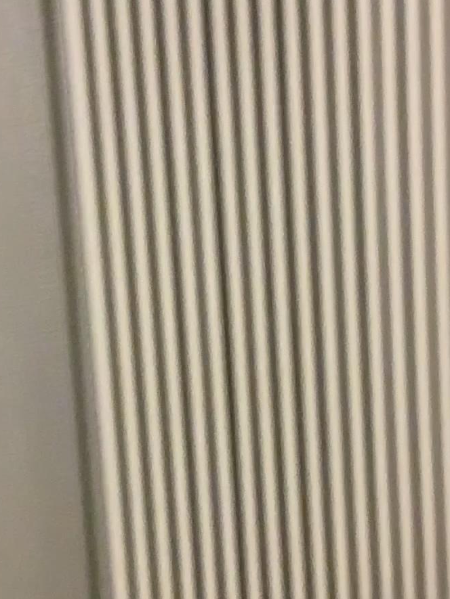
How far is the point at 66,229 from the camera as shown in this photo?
87.2 inches

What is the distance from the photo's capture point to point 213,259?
2.12 metres

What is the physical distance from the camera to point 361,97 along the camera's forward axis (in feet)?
6.76

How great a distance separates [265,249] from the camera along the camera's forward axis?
2.11 metres

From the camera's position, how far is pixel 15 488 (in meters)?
2.32

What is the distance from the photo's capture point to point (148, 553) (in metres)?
2.26

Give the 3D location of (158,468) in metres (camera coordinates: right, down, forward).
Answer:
(-0.14, 0.34, 2.21)

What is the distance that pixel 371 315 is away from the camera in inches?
84.9

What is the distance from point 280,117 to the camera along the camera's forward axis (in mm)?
2083

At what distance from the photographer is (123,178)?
208 centimetres

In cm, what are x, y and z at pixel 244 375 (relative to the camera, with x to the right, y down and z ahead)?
(4, 16, 222)
